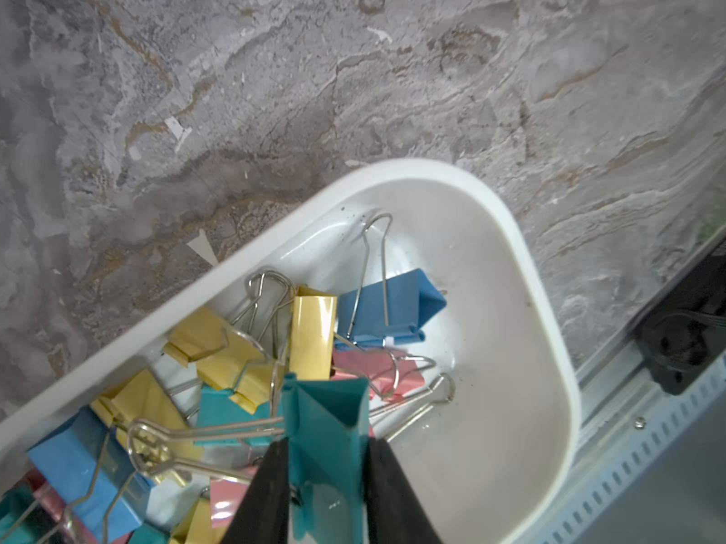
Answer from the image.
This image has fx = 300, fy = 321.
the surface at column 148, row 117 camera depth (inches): 4.6
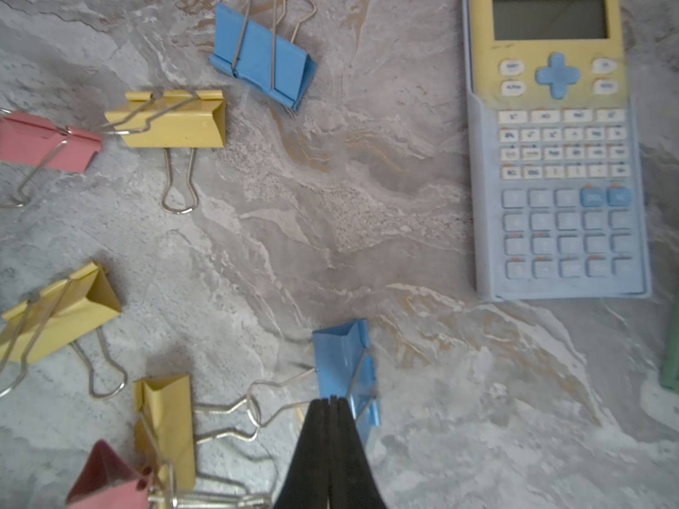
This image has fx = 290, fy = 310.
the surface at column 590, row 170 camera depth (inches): 5.6
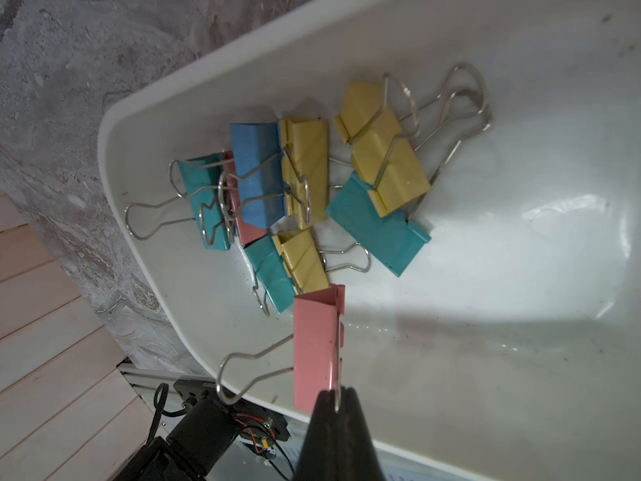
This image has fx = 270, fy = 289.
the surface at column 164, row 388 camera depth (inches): 13.4
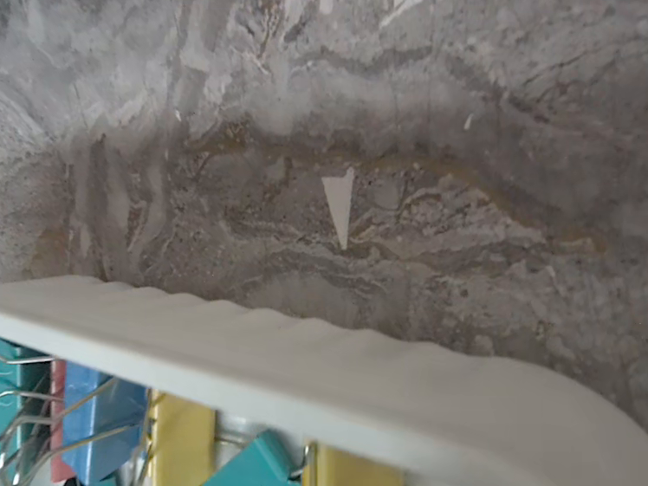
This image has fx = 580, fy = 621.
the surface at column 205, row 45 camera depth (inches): 6.7
